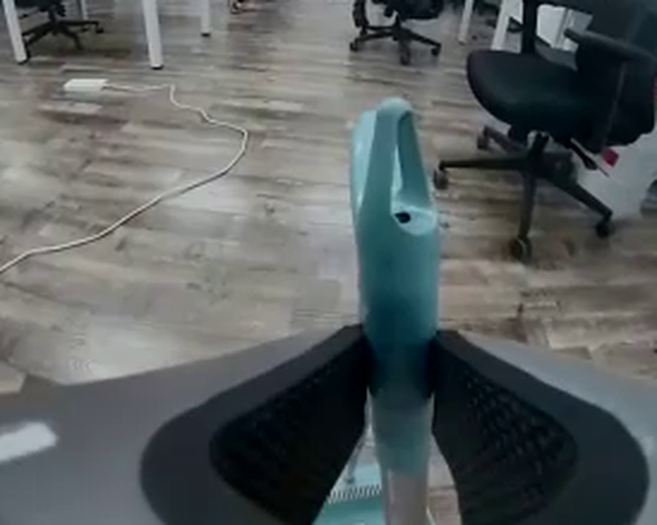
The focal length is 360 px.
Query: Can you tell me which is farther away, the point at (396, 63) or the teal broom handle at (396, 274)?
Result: the point at (396, 63)
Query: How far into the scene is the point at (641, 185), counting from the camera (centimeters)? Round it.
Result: 100 centimeters
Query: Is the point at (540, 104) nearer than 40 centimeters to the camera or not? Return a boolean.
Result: false
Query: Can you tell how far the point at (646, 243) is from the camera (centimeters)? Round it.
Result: 102 centimeters
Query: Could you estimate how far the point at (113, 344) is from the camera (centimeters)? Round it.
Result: 84 centimeters
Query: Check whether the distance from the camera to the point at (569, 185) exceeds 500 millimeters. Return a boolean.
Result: true
